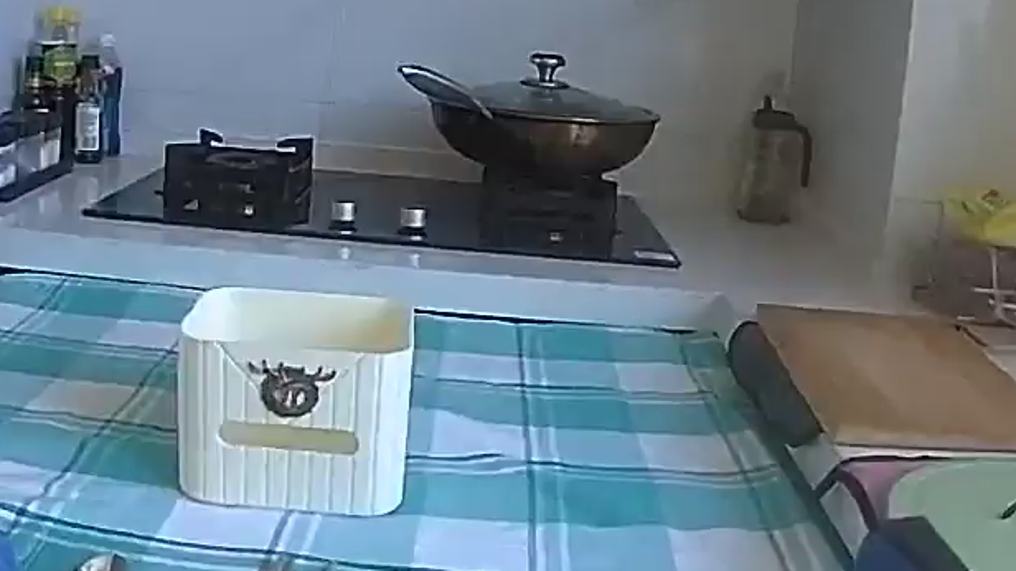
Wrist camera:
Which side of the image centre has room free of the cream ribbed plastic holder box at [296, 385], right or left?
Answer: right
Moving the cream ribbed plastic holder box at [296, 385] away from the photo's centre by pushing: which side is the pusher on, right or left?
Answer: right
